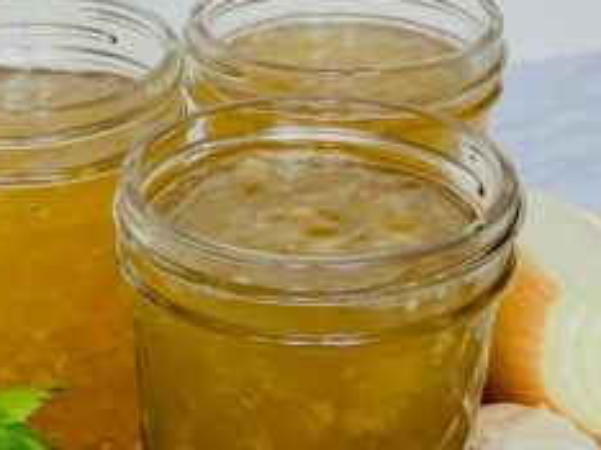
please estimate depth for the glass mason jar at x=312, y=369
Roughly is fine.
Answer:
46 cm.
please estimate depth for the jar rim at x=312, y=266
Roughly is fine.
Answer:
45 cm.
please estimate depth for the spot at x=42, y=358
Roughly is fine.
Answer:
54 cm.
please estimate depth for the spot at x=430, y=42
Roughly is fine.
Answer:
56 cm.
